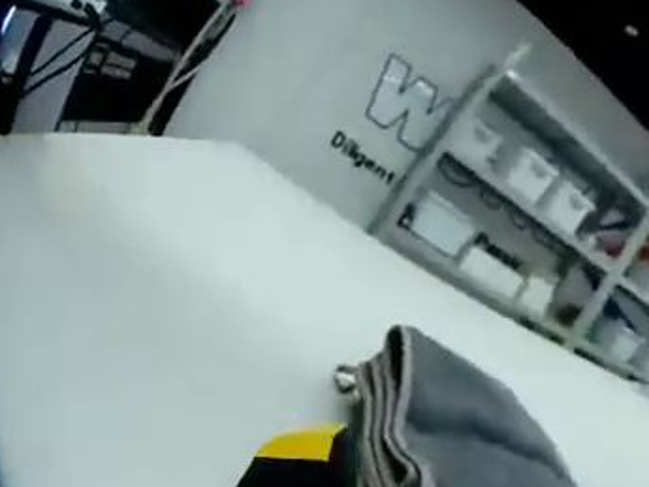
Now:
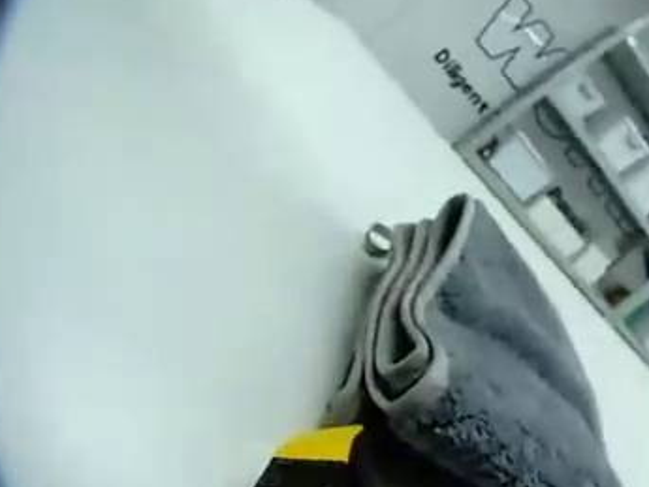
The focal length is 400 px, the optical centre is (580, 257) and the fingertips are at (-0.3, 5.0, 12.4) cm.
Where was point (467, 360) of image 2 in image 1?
[441, 460]
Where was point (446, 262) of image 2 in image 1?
[404, 393]
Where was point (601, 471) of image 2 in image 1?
out of view
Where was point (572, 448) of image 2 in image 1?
out of view
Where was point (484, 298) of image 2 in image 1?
[441, 407]
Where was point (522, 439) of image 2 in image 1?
out of view
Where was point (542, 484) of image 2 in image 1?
out of view
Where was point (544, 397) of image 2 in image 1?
[510, 464]
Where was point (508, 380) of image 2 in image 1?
[478, 463]
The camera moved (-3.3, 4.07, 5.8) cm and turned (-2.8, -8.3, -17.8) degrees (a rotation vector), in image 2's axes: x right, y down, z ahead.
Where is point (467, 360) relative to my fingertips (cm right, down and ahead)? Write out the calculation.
Match in image 1: (441, 460)
Lens distortion: too large to triangulate
Depth by eye ≈ 15.8 cm
Right of the camera ≈ -4.7 cm
Down from the camera ≈ 4.3 cm
From the fingertips = (right, down, depth) - fingertips = (-4.7, 4.3, 15.8) - (-0.3, 5.0, 12.4) = (-4.4, -0.7, 3.4) cm
Between the fingers? no
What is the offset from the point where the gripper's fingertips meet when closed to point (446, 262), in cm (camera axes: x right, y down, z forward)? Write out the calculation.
Match in image 1: (404, 393)
Lens distortion: too large to triangulate
Depth by eye ≈ 20.0 cm
Right of the camera ≈ -7.0 cm
Down from the camera ≈ 0.3 cm
From the fingertips = (right, down, depth) - fingertips = (-7.0, 0.3, 20.0) - (-0.3, 5.0, 12.4) = (-6.7, -4.7, 7.6) cm
Between the fingers? no
